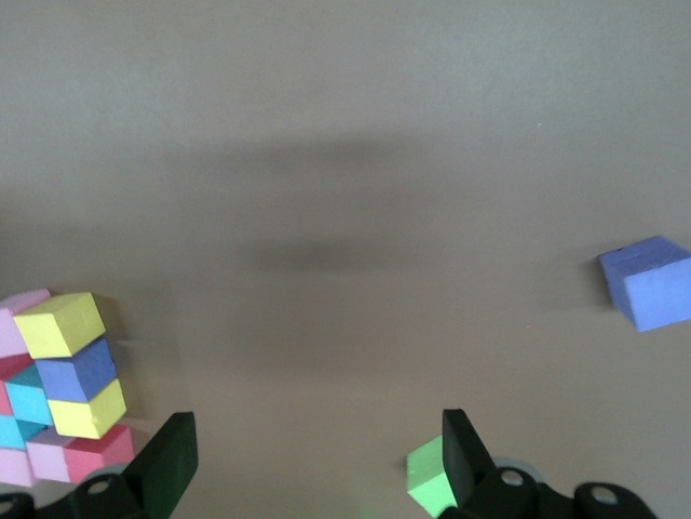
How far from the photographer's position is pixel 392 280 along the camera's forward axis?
18.49 inches

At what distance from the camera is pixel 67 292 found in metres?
0.557

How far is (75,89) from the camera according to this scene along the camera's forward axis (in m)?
0.455

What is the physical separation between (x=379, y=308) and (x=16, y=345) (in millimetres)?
457

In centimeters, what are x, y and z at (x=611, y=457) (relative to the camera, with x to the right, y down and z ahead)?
(31.9, 23.8, 50.1)

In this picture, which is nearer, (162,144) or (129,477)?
(129,477)

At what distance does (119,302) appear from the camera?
1.798ft

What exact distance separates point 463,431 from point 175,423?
0.091m

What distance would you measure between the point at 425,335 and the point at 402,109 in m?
0.250

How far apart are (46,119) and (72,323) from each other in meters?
0.243

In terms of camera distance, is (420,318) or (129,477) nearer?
(129,477)

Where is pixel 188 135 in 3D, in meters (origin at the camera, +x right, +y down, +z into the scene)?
(-0.173, -0.136, 0.451)

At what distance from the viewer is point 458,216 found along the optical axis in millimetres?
432

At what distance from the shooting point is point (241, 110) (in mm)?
432

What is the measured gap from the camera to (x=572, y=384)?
476 mm

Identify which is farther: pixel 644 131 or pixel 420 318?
pixel 420 318

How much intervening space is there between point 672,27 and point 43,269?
0.734 meters

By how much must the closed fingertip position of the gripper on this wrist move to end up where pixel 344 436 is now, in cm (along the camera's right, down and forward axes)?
(0.7, 17.5, 39.7)

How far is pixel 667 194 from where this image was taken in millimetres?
390

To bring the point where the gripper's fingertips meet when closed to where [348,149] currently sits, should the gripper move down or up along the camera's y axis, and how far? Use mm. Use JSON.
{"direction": "up", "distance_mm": 173}

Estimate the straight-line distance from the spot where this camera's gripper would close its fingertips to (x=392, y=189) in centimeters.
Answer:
30.7

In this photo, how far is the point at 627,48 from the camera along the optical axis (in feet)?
1.165

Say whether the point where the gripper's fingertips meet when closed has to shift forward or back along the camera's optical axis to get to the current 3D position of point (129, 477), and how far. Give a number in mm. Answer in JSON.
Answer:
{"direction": "back", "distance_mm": 52}

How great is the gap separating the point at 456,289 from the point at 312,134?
22.6 centimetres

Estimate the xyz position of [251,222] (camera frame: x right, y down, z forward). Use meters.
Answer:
(-0.110, -0.044, 0.475)

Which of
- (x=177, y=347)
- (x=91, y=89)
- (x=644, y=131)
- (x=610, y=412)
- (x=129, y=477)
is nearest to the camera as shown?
(x=129, y=477)

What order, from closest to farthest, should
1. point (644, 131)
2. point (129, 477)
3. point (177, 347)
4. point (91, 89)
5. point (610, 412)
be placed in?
point (129, 477), point (644, 131), point (91, 89), point (610, 412), point (177, 347)
